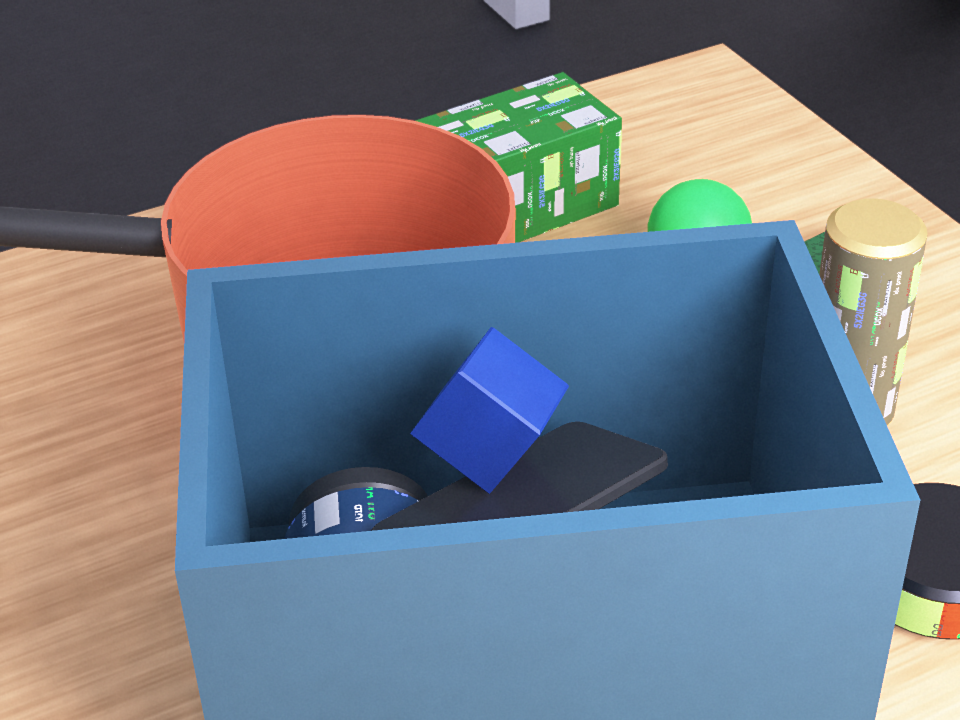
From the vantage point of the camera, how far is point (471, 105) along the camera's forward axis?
3.636ft

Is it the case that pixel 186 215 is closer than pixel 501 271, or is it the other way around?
pixel 501 271

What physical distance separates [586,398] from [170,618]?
24.4cm

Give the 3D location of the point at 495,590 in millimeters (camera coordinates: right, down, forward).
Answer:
(6, 94, 680)

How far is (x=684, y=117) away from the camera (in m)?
1.225

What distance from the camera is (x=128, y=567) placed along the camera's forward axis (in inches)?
34.93

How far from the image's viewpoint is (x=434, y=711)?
72.5 cm

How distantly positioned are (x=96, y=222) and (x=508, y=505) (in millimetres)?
304

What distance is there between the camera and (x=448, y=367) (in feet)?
2.780

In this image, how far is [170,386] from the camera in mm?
1002

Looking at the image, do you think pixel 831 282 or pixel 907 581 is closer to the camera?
pixel 907 581

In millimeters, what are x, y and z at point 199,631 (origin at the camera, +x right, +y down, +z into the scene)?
(-114, 110, 676)

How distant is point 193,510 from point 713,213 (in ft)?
1.506

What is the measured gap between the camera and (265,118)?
102.06 inches

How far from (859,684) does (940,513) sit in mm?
145

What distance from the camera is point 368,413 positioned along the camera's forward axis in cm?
86.1
